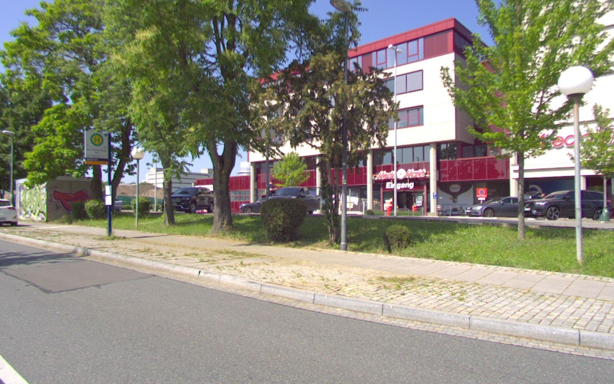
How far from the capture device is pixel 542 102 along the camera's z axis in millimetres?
9696

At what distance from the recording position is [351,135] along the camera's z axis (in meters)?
9.87

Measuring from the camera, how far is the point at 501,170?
123 feet

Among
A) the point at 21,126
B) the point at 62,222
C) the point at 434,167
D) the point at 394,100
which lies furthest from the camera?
the point at 434,167

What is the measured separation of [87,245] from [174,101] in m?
4.88

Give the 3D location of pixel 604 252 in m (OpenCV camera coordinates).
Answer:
(5.77, 1.14, 8.03)

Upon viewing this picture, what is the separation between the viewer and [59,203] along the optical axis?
26.3 metres

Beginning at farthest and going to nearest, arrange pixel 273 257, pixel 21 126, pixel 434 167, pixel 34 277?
pixel 434 167 → pixel 21 126 → pixel 273 257 → pixel 34 277

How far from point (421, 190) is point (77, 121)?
32033mm

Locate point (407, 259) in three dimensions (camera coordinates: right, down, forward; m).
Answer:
(2.06, 1.35, 8.51)

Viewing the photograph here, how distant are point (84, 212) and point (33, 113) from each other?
15032 millimetres

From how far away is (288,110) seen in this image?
1077 cm

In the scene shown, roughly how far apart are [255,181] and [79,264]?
51.1 metres

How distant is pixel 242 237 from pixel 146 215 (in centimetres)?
1073

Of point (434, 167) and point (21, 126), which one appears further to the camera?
point (434, 167)

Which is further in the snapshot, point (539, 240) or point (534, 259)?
point (539, 240)

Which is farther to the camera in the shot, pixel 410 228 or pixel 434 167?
pixel 434 167

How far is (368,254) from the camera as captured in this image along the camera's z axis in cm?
942

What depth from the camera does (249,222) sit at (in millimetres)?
17104

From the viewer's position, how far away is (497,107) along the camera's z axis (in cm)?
908

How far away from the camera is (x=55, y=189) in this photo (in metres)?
26.2

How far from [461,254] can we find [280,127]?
498 centimetres

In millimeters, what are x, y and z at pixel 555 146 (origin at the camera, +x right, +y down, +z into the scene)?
(5509, -992, 9159)
